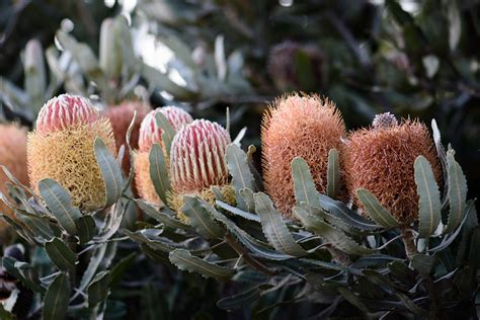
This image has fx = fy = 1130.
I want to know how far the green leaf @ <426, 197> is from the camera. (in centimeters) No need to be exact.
100 cm
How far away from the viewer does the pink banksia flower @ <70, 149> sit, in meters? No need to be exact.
1.13 m
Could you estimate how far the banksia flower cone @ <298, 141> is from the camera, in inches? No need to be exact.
43 in
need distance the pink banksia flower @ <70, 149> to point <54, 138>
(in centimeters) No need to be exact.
2 cm
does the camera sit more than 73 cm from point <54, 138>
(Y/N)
Y
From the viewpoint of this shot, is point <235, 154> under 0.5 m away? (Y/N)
N
